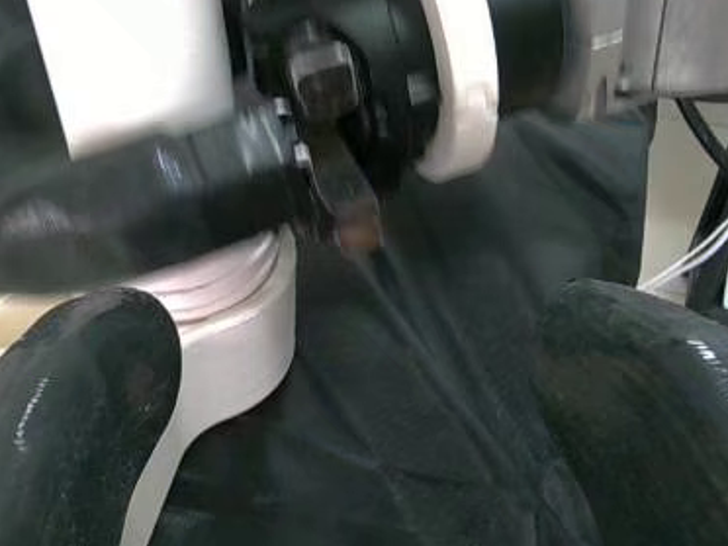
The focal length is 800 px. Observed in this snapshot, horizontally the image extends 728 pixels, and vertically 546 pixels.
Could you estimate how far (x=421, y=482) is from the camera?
190 mm

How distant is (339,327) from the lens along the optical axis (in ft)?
0.732

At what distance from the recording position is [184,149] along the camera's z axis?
0.132 metres

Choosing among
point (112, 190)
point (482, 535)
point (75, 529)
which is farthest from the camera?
point (482, 535)

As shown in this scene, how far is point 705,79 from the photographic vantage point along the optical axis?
0.601 ft

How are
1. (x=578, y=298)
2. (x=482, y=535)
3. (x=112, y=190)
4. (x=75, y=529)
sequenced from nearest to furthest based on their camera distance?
(x=75, y=529) → (x=578, y=298) → (x=112, y=190) → (x=482, y=535)

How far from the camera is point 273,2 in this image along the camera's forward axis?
0.483ft

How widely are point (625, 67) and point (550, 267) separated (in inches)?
2.97

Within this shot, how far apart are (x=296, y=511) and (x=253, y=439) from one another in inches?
0.90

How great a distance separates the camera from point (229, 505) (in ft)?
0.609

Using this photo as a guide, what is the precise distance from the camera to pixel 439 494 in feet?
0.617

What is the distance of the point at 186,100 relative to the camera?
149 millimetres

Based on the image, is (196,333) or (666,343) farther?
(196,333)

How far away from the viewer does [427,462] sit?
194mm

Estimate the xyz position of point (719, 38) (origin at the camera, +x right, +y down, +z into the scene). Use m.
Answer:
(0.075, -0.050, 0.176)

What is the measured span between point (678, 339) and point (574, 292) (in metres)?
0.020

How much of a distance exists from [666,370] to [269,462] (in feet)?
0.450

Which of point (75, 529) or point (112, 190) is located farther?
point (112, 190)

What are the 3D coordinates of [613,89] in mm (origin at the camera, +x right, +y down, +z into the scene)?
(55, -41, 182)

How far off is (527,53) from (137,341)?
0.113 m

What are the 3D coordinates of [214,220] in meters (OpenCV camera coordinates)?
(-0.027, -0.010, 0.143)

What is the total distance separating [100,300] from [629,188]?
22.0 centimetres

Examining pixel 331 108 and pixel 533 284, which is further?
pixel 533 284
